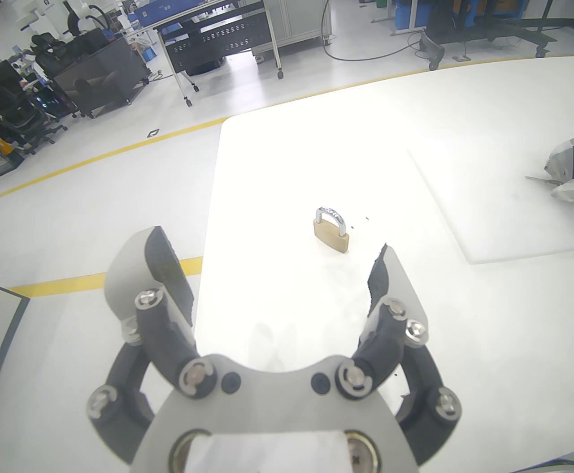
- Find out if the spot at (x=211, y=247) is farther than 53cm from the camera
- No
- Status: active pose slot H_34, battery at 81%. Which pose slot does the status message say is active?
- H_34
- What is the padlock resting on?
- The padlock is resting on a white tabletop.
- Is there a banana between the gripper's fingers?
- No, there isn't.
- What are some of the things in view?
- Padlock, white tabletop, gripper, office chair, wheeled cart, yellow floor lines
